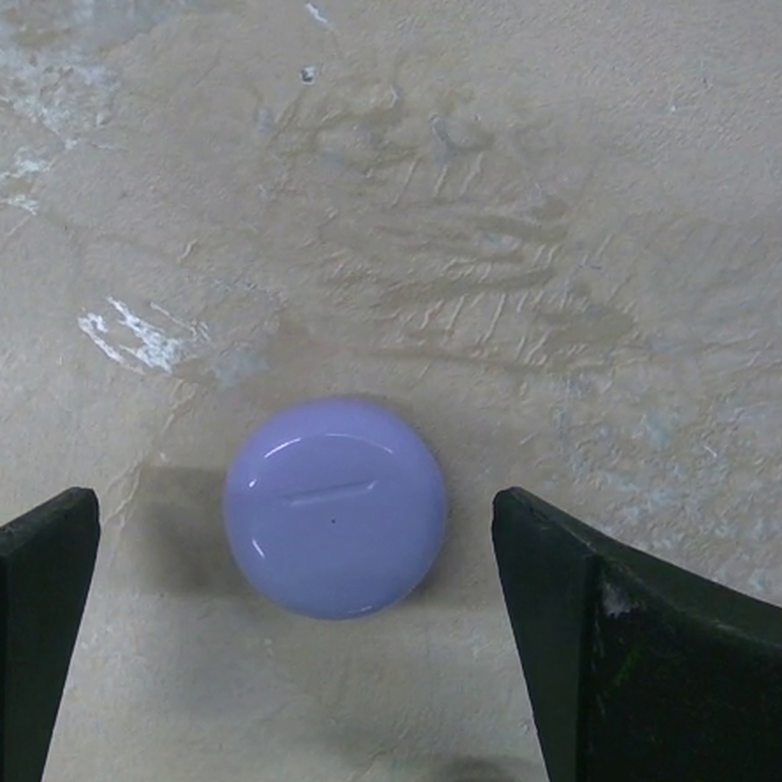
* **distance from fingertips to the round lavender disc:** 10mm
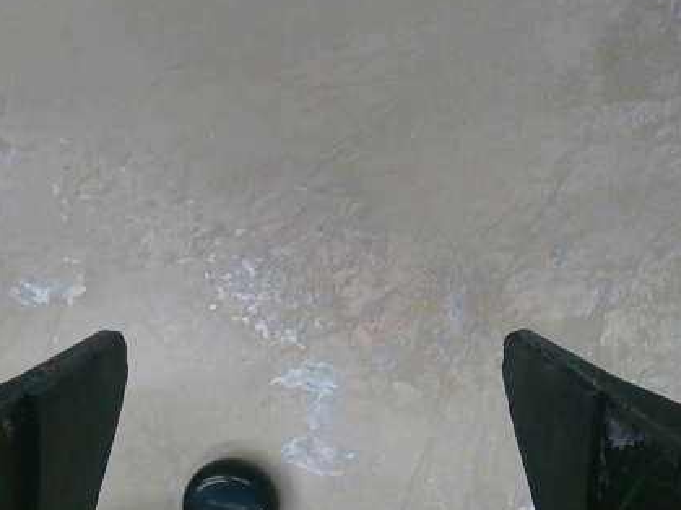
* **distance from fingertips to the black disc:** 192mm
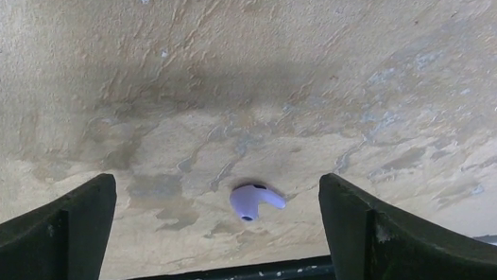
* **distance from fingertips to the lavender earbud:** 31mm
